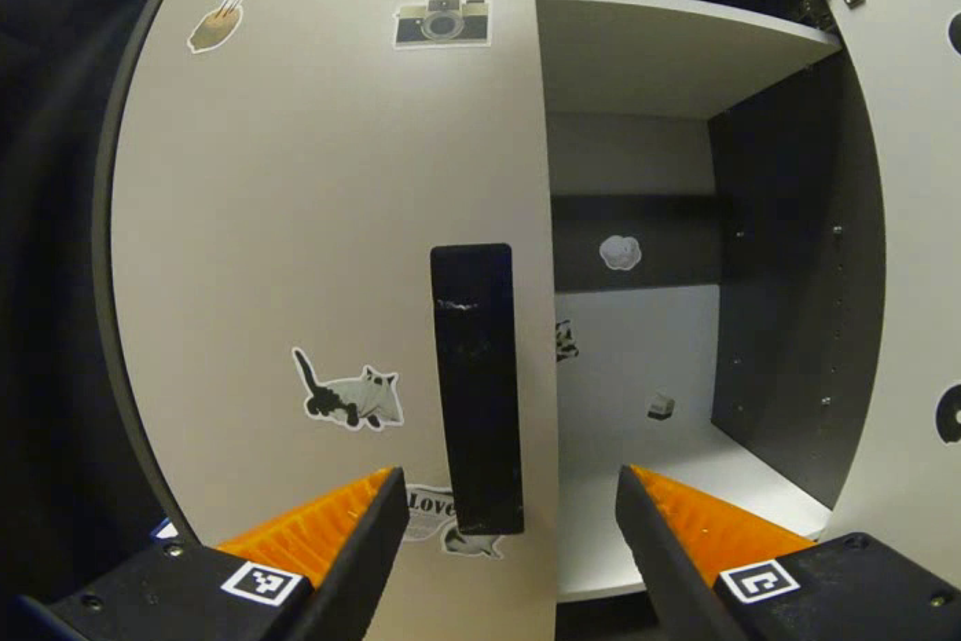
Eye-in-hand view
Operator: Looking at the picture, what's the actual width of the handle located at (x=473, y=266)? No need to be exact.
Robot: It's about 3 cm across.
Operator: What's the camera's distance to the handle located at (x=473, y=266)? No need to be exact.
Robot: Maybe 15 cm.
